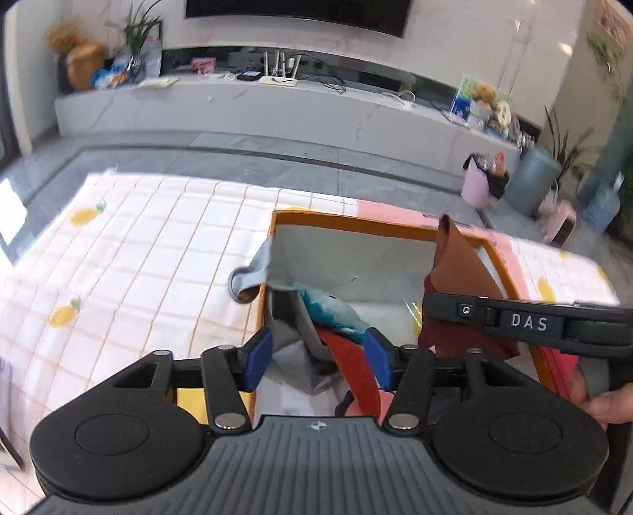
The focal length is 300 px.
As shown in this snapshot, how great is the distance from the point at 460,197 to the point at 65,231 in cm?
157.2

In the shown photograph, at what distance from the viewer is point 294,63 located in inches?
52.71

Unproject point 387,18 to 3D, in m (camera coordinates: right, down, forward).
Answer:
(0.351, -1.250, 1.085)

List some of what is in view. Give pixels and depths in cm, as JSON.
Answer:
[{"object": "orange-rimmed box", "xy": [396, 228], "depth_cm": 25.2}, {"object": "teal plush toy", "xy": [336, 311], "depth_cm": 23.8}, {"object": "brown cloth", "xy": [455, 262], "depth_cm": 18.3}, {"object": "red strap", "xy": [352, 365], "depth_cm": 21.0}]

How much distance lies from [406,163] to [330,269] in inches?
57.11

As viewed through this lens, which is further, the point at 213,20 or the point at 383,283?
the point at 213,20

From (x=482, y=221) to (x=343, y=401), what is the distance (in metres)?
1.34

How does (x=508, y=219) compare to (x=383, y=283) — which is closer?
(x=383, y=283)

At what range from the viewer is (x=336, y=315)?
0.24 m

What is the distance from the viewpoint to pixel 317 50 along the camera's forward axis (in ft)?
4.36

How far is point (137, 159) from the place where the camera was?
1.21 meters

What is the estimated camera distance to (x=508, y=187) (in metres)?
1.50

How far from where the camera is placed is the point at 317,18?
1124mm

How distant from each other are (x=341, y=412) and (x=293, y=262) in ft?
0.47

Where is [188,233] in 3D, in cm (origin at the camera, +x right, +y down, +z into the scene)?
(-16.6, -4.0, 35.1)

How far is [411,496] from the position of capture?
0.04 m

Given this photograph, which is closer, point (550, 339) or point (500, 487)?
point (500, 487)

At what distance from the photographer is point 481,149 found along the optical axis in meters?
1.41
